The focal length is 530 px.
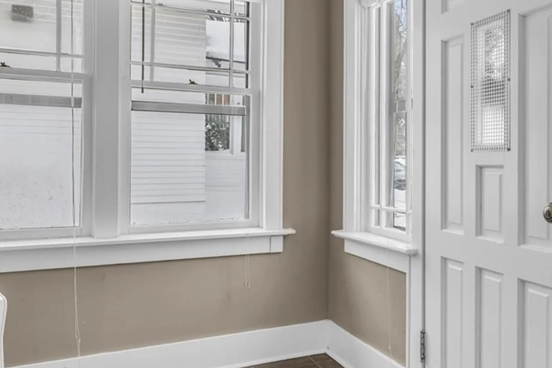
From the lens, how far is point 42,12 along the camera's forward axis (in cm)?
291

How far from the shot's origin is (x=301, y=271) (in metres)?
3.27

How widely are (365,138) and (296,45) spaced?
2.43 feet

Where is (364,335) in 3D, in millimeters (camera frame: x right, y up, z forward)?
(492, -820, 2846)

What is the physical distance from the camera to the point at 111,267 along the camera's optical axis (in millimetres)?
2967

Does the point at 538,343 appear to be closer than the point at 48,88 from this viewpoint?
Yes

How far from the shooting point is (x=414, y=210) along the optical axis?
2329mm

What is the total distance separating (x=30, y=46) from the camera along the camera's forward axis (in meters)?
2.90

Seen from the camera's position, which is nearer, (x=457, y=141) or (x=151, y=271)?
(x=457, y=141)

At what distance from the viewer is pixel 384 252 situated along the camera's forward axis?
259cm

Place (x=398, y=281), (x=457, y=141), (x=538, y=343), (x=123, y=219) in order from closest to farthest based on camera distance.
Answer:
(x=538, y=343) < (x=457, y=141) < (x=398, y=281) < (x=123, y=219)

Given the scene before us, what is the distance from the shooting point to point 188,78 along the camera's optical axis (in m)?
3.10

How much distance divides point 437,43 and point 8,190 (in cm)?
217

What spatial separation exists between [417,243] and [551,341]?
0.81 metres

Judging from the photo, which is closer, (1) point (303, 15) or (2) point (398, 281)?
(2) point (398, 281)

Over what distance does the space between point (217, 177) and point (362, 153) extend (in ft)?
2.80

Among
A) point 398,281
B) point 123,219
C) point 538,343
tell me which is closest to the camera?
point 538,343

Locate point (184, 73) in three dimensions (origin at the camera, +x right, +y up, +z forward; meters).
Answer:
(-0.48, 0.62, 3.09)

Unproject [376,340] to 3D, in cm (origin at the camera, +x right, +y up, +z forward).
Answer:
(53, -81, 272)

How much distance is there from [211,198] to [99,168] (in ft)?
1.96

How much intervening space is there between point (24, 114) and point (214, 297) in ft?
4.38

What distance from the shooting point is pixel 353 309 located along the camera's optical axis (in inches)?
117

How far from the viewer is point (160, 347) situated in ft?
9.91
